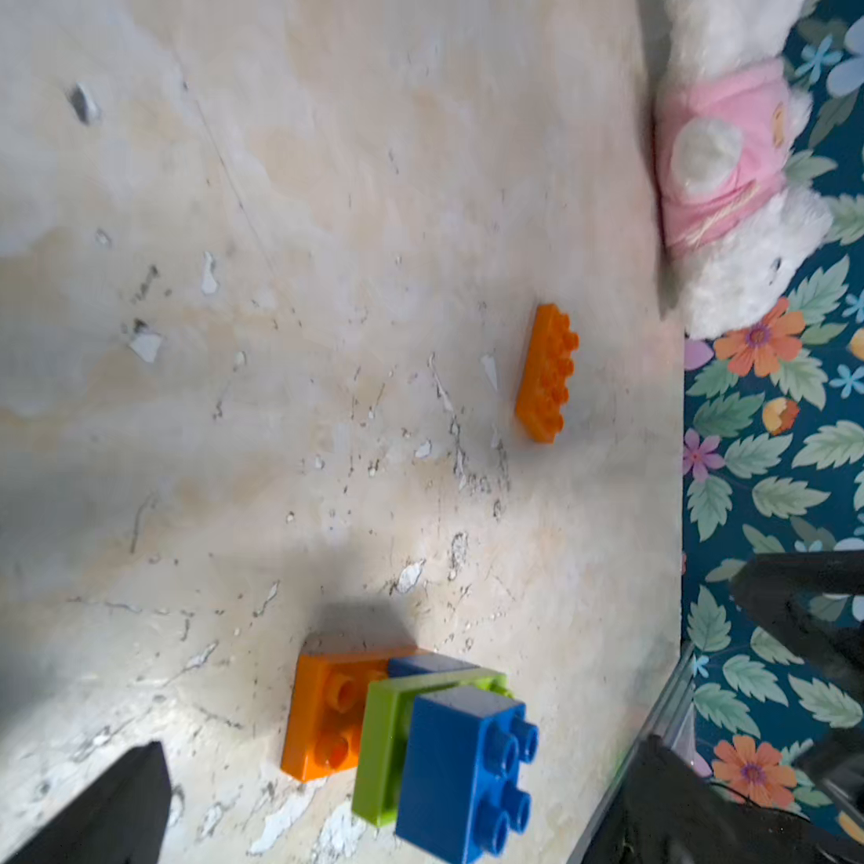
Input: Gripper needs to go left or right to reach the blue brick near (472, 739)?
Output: The blue brick near (472, 739)? right.
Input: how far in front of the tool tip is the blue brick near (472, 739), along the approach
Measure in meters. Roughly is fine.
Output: 0.02 m or so.
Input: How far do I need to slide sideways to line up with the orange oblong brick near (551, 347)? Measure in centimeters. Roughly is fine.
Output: Maybe 8 cm to the right.
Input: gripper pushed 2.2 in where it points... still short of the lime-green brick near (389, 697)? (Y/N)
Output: N
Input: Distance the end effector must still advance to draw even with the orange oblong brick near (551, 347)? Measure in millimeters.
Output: 211 mm from the fingertips.
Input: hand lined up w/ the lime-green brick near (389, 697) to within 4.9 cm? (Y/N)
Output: Y
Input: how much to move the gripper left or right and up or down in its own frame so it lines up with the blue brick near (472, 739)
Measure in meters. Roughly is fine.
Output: Move the gripper 0.02 m to the right and 0.02 m down.
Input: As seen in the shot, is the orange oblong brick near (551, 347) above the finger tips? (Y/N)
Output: Y.
